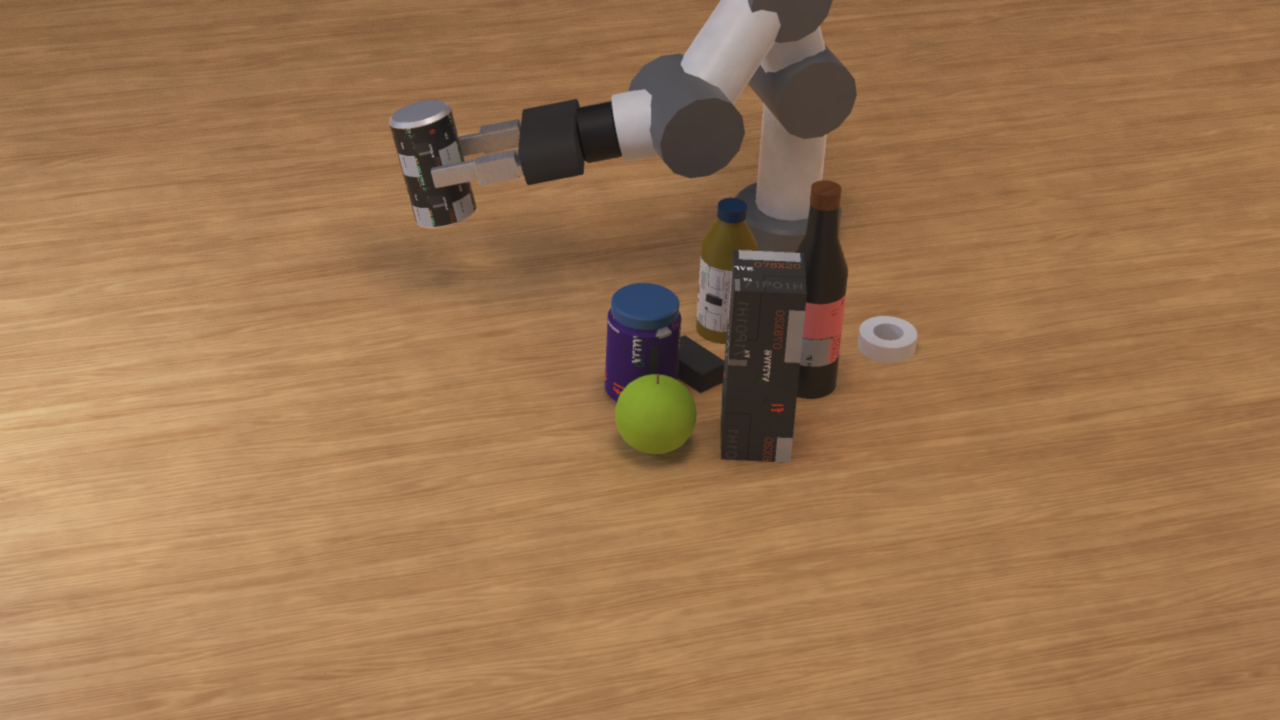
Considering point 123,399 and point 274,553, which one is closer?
point 274,553

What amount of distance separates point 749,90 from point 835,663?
1071mm

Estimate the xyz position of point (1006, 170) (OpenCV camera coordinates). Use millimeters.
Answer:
(433, -224, 2970)

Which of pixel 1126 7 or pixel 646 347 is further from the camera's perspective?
pixel 1126 7

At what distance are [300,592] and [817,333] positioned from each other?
592 millimetres

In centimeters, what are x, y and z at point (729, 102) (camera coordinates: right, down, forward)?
(9.1, -26.1, 254.7)

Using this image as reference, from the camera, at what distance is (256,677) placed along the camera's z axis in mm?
2174

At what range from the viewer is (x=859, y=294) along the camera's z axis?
8.954ft

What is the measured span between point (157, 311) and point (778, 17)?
0.72 m

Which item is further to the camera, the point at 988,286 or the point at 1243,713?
the point at 988,286

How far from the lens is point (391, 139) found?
296.6 cm

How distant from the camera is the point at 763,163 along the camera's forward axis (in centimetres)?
276.7

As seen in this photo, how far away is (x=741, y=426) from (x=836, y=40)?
0.93 metres

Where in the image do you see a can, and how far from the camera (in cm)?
(424, 152), 258.0 cm

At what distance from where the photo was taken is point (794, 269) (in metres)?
2.39

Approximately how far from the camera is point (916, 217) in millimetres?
2871

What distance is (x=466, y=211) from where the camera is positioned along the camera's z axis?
2.62 meters

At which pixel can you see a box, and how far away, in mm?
(699,366), 2558 mm

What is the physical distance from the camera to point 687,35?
3225 millimetres
